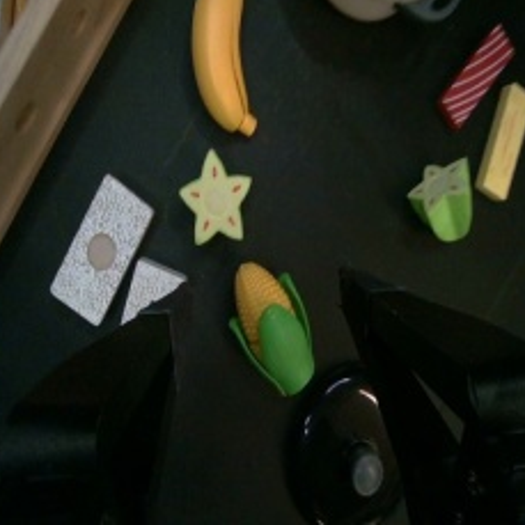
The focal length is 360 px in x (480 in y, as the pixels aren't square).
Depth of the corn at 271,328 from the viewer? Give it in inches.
about 9.6 inches
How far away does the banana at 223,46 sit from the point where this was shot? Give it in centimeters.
about 24.2 centimeters
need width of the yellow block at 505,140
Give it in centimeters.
about 3.0 centimeters
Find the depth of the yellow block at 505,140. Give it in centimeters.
about 31.2 centimeters
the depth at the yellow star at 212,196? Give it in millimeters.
about 243 millimeters
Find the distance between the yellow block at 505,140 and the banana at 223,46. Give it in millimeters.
about 255 millimeters
